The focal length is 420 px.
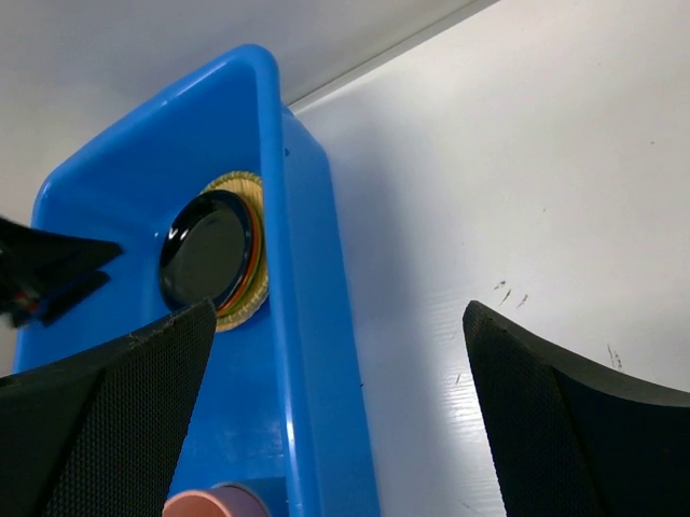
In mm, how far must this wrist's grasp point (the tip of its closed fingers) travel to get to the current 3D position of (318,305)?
187

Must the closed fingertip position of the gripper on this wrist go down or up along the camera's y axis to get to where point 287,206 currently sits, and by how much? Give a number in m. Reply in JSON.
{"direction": "up", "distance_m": 0.055}

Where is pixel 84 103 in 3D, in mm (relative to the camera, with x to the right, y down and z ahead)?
(-329, -184, 509)

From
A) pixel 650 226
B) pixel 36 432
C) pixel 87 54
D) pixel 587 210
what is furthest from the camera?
pixel 87 54

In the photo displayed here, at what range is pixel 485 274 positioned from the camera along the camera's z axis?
1.201 ft

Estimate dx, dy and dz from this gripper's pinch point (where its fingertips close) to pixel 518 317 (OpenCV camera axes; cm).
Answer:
(13.9, 3.1, 19.5)

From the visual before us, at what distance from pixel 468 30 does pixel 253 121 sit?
0.24 meters

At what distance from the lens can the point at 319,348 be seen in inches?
12.40

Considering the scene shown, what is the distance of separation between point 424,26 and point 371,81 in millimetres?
85

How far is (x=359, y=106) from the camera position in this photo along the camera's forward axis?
0.48 metres

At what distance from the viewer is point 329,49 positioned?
1.623 ft

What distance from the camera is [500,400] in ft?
0.36

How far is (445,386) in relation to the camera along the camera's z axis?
359 millimetres

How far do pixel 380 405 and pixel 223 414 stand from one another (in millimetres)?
192

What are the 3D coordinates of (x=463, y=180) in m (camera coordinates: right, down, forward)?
(0.102, -0.071, 0.398)

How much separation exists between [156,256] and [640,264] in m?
0.56

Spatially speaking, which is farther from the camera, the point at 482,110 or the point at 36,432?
the point at 482,110

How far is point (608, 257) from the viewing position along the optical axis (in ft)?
1.06

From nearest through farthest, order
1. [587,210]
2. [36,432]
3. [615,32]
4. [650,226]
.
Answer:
[36,432], [650,226], [587,210], [615,32]

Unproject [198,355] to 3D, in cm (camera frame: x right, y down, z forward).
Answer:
(-4.9, 3.2, 13.4)

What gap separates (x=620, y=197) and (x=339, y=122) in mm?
302

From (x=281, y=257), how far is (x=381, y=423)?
186 mm

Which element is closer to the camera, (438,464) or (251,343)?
(438,464)

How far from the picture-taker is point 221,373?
18.99 inches

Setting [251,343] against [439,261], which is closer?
[439,261]

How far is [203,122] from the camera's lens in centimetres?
43.7

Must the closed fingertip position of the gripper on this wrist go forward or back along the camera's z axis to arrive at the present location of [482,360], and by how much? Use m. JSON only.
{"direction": "back", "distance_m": 0.024}
